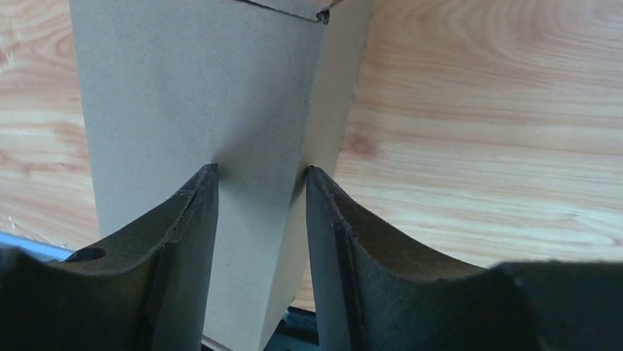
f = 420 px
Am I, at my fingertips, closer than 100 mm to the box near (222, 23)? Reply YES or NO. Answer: YES.
